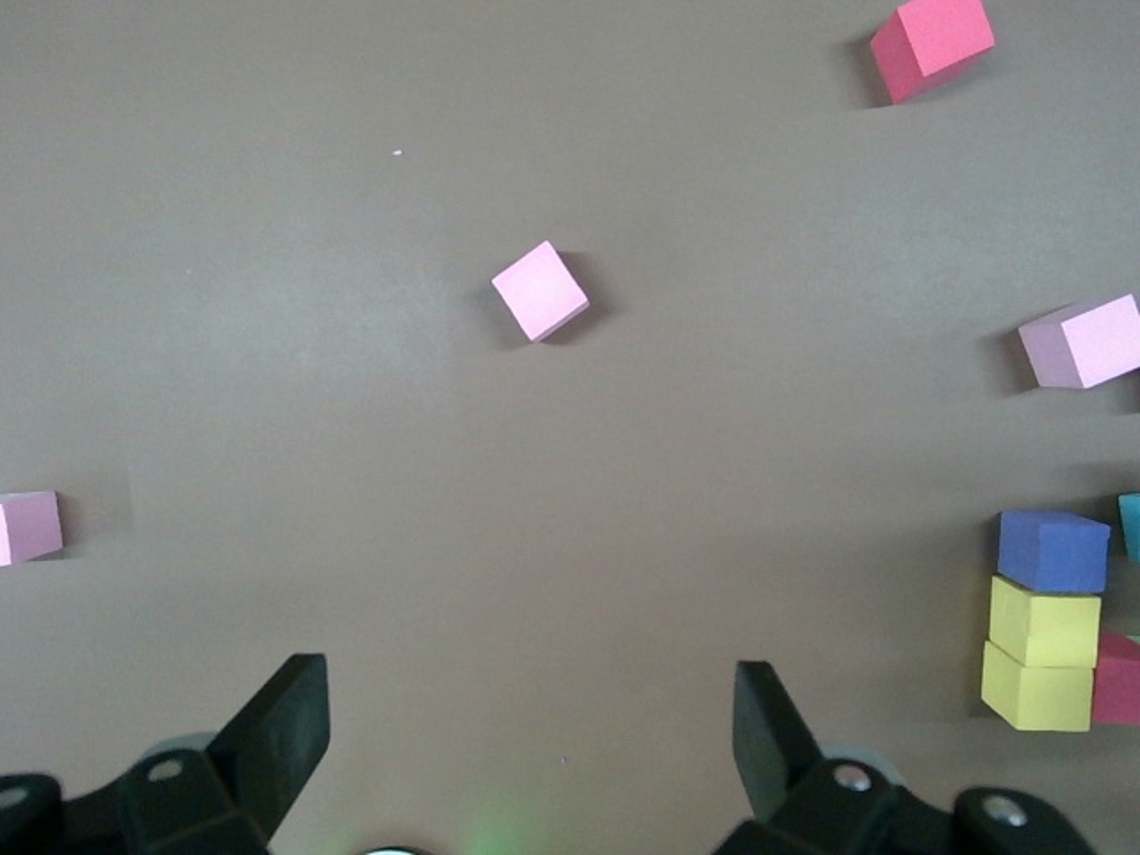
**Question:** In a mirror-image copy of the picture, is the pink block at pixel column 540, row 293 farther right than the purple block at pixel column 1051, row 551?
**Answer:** yes

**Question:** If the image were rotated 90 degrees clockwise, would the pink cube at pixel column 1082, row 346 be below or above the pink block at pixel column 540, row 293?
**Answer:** below

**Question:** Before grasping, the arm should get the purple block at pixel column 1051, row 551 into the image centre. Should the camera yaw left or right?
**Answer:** right

